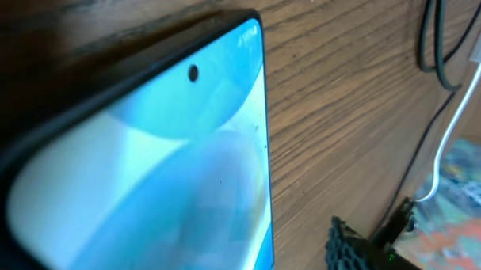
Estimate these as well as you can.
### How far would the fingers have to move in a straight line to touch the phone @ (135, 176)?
Approx. 0.052m.

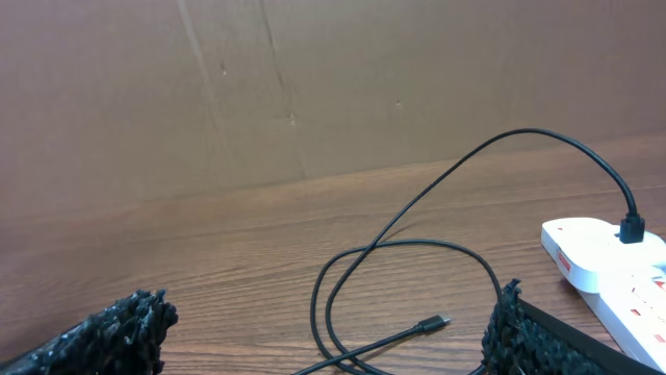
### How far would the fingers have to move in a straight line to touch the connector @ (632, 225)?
Approx. 0.283m.

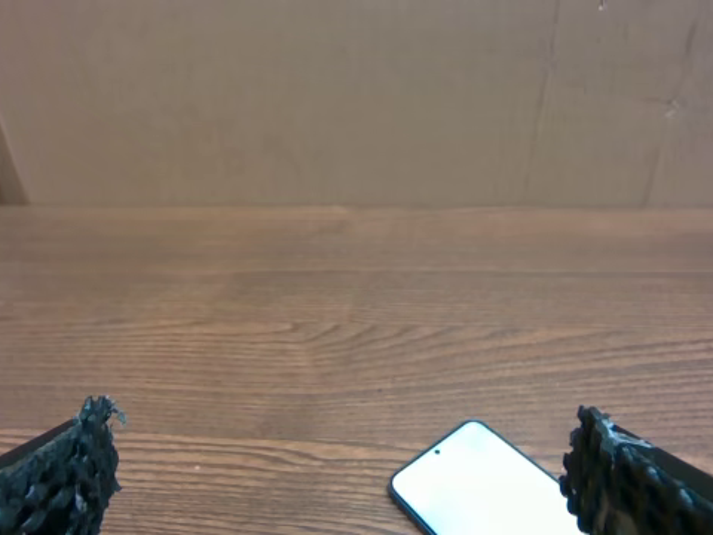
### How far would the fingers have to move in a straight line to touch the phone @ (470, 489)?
Approx. 0.199m.

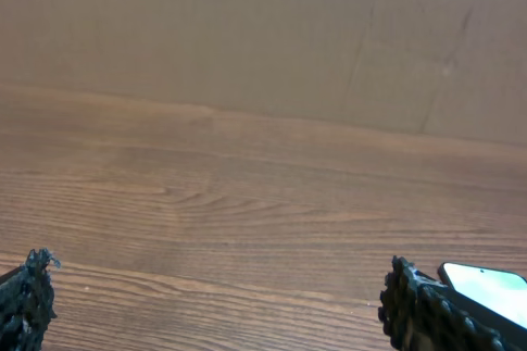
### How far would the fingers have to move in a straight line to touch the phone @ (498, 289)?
Approx. 0.341m.

